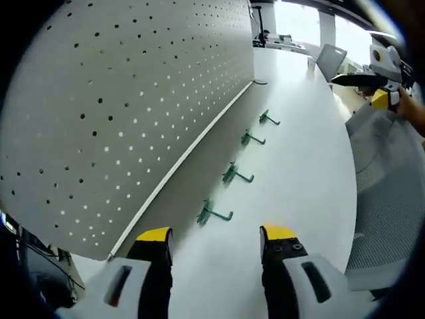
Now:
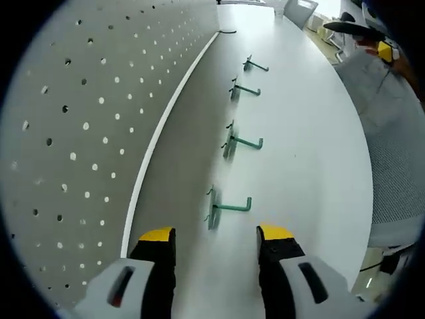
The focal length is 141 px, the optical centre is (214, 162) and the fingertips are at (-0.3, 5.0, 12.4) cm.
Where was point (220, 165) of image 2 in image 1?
[218, 186]
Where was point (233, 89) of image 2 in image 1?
[244, 136]
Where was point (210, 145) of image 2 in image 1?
[215, 172]
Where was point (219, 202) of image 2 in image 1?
[210, 208]
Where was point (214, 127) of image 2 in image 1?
[222, 161]
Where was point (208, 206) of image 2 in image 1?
[201, 208]
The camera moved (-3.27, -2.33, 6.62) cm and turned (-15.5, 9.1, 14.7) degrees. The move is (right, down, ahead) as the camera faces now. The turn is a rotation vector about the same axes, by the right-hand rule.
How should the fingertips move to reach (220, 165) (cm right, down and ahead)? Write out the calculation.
Same point in image 1: (218, 186)
Lens distortion: small
With the camera's turn undone = (218, 186) rotated by (15.5, -9.1, -14.7) degrees = (197, 149)
Shift in x = 197 - 220 = -23 px
Pixels from centre = 197 - 214 = -17 px
Depth = (focal length · move right - pixels from centre · move ahead) / shift = (141 · (-3.27) - (-17) · 6.62) / (-23) = (-461.07 - (-112.54)) / (-23) = -348.53 / (-23) = 15.2 cm
Right of the camera = (x - centre x) · depth / focal length = (220 - 214) · 15.2 / 141 = 0.6 cm
Down from the camera = (y - centre y) · depth / focal length = (165 - 162) · 15.2 / 141 = 0.3 cm
From the fingertips = (right, down, depth) - fingertips = (0.6, 0.3, 15.2) - (-0.3, 5.0, 12.4) = (0.9, -4.7, 2.8) cm
Is that point where the fingertips would close? no
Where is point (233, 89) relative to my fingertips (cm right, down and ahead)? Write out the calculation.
Same point in image 1: (244, 136)
Lens distortion: small
With the camera's turn undone = (244, 136) rotated by (15.5, -9.1, -14.7) degrees = (210, 90)
Shift in x = 210 - 233 = -23 px
Pixels from centre = 210 - 214 = -4 px
Depth = (focal length · move right - pixels from centre · move ahead) / shift = (141 · (-3.27) - (-4) · 6.62) / (-23) = (-461.07 - (-26.48)) / (-23) = -434.59 / (-23) = 18.9 cm
Right of the camera ≈ 2.8 cm
Down from the camera ≈ -10.9 cm
From the fingertips = (right, down, depth) - fingertips = (2.8, -10.9, 18.9) - (-0.3, 5.0, 12.4) = (3.1, -15.9, 6.5) cm
Is that point where the fingertips would close? no
